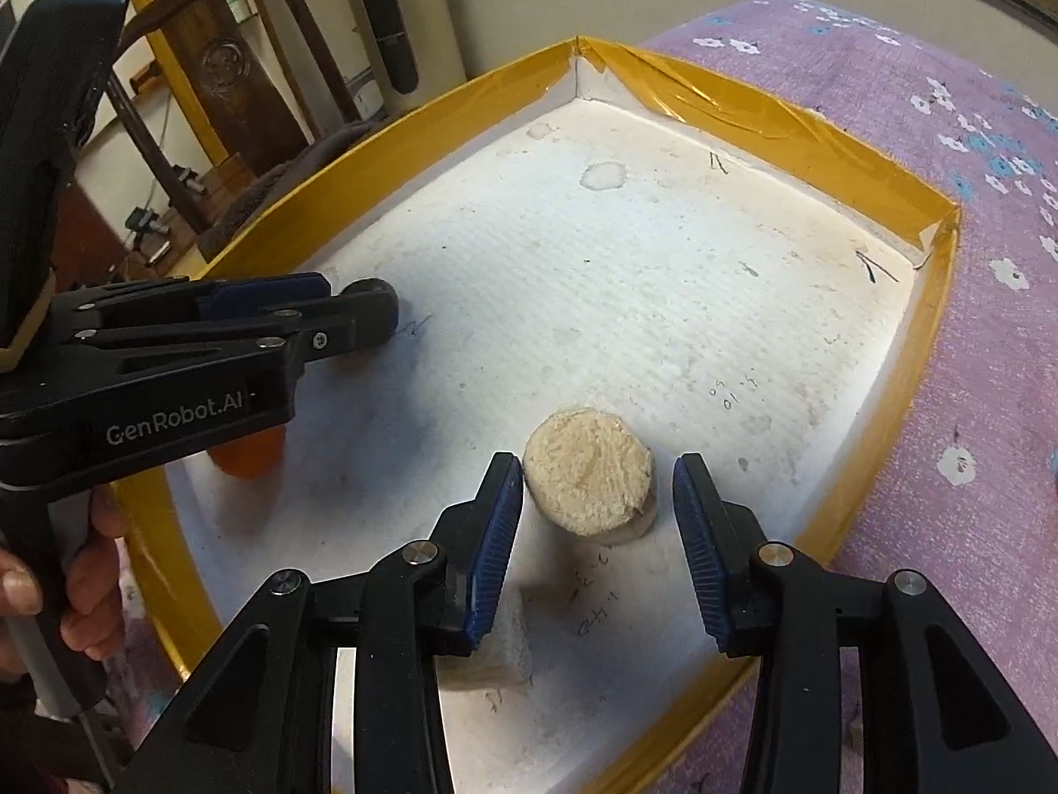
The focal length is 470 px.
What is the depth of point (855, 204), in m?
0.19
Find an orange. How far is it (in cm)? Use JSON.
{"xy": [249, 454], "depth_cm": 12.6}
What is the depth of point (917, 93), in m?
0.28
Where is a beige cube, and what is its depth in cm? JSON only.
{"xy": [499, 650], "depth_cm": 9.0}
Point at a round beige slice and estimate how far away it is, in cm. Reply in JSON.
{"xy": [589, 484], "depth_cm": 11.3}
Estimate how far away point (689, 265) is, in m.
0.18
